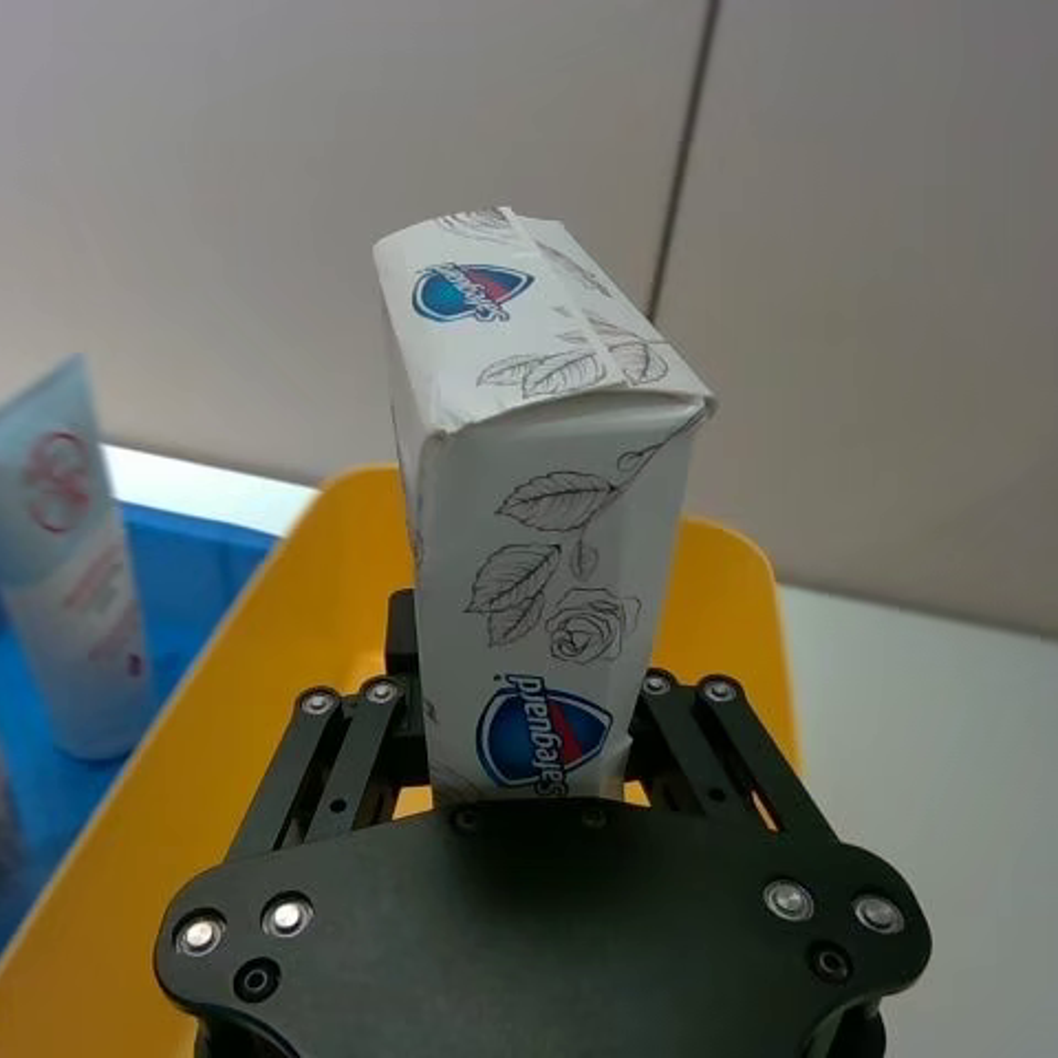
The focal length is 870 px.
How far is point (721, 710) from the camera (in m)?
0.150
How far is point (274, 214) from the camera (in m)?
0.468
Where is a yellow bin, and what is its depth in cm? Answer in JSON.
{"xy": [71, 990], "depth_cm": 21.0}
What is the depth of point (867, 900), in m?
0.108
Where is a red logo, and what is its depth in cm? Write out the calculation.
Location: (58, 468)
Endpoints: (53, 432), (59, 531)
Size in the image = sqrt((59 - 53)**2 + (531 - 432)**2) = 99 px
Actual size ~ 3.6 cm
Depth = focal length * actual size / size in the image = 870 * 3.6 / 99 = 31.6 cm
